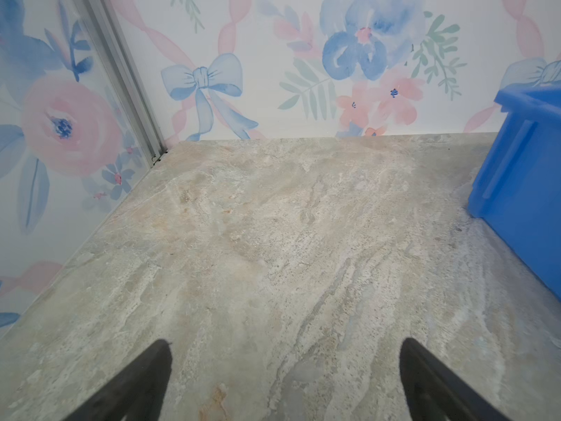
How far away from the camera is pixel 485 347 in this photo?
165 mm

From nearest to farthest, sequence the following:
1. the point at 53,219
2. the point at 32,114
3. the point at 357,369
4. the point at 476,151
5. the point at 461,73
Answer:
the point at 357,369, the point at 32,114, the point at 53,219, the point at 476,151, the point at 461,73

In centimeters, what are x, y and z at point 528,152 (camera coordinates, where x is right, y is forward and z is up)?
(21.0, 19.7, 4.6)

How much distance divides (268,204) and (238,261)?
9.1 cm

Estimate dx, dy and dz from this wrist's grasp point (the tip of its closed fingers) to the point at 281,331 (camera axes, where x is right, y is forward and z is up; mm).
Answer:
(0, 96, -38)

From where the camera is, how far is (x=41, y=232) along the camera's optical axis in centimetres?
30.1

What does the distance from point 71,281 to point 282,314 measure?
0.222m

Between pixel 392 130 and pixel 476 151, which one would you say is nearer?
pixel 476 151

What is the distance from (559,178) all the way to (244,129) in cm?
42.9

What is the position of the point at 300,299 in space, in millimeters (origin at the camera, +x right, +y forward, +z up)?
(18, 207, -74)

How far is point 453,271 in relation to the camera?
0.213 m

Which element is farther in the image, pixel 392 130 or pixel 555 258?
pixel 392 130

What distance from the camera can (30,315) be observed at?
0.729 feet

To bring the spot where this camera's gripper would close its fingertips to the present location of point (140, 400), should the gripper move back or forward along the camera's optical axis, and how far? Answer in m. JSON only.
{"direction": "back", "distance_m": 0.019}

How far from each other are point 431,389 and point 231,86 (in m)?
0.462

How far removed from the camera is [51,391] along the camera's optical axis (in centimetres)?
17.2

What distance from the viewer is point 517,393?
145mm

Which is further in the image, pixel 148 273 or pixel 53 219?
pixel 53 219

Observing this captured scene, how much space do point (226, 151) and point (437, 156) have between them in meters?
0.346

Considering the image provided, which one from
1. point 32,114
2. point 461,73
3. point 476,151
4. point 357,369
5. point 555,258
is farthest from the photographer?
point 461,73

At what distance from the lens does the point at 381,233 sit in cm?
25.5

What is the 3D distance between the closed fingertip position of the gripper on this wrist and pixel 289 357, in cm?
9.4

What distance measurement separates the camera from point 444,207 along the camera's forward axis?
275mm

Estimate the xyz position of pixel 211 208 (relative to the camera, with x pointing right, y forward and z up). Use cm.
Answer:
(-9.0, 31.4, 0.1)

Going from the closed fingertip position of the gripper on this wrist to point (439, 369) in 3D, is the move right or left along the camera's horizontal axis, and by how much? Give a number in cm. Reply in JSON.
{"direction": "right", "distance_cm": 5.0}

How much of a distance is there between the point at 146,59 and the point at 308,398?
507 mm

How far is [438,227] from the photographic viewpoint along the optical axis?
254 mm
